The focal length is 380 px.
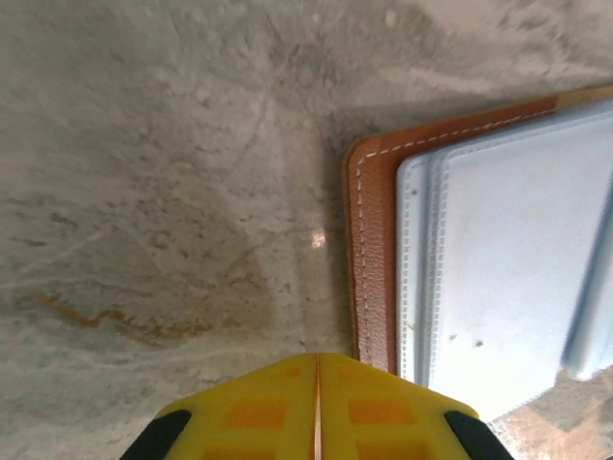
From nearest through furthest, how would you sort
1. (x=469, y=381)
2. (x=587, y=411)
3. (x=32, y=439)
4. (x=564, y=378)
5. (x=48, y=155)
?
(x=48, y=155)
(x=32, y=439)
(x=469, y=381)
(x=564, y=378)
(x=587, y=411)

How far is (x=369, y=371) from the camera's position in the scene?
78 mm

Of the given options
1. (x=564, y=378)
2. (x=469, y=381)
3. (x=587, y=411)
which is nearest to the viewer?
(x=469, y=381)

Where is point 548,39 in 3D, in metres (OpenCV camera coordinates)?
(0.055, -0.043, 0.084)

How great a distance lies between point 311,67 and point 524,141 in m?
0.050

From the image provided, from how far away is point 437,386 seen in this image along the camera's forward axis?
0.107m

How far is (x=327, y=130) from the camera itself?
7.5 centimetres

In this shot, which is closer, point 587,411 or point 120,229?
point 120,229

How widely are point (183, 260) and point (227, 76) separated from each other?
0.036 metres

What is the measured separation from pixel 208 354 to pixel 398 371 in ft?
0.171

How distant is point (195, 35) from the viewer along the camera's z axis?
6.1 centimetres

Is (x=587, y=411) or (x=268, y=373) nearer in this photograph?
(x=268, y=373)

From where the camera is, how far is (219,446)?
0.186 feet

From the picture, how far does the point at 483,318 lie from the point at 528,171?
41mm

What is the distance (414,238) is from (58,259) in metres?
0.072

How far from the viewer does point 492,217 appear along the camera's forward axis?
0.088 metres

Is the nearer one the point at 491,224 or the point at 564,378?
the point at 491,224

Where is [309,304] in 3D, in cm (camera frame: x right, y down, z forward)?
(0.1, 1.8, 9.2)

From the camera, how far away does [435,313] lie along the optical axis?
9.4 centimetres

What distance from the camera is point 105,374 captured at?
0.266 feet

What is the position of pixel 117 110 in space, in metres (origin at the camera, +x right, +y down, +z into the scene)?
(-0.031, -0.019, 0.062)

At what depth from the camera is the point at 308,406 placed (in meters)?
0.065
